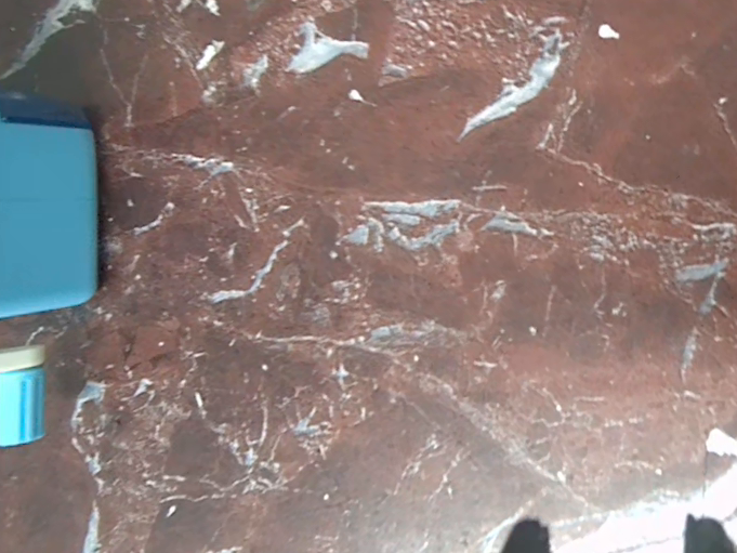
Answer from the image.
Judging from the image, how far is the surface at (345,189) from the surface at (240,311)? Tell me briefly. About 47 millimeters, straight-line.
Judging from the image, how far is the surface at (694,471) from the surface at (283,497)? Tell me briefly. About 117 millimeters, straight-line.
Judging from the image, how far is the surface at (538,169) from the surface at (283,475)? Tell me briefly. About 110 millimeters, straight-line.
which is nearer, the surface at (345,189) or the surface at (81,353)
Tell me briefly. The surface at (345,189), I think.
Are the camera and the surface at (283,497) more than 96 millimeters apart? Answer yes or no. Yes
which one closer to camera, the surface at (283,475) or the surface at (538,169)? Tell me briefly. Looks like the surface at (538,169).
Depth of the surface at (694,471) from the viewer? Tell me briefly. About 175 millimeters from the camera.
In this picture, how far from the camera is the surface at (240,311)? Tell me briefly. Roughly 241 millimeters.
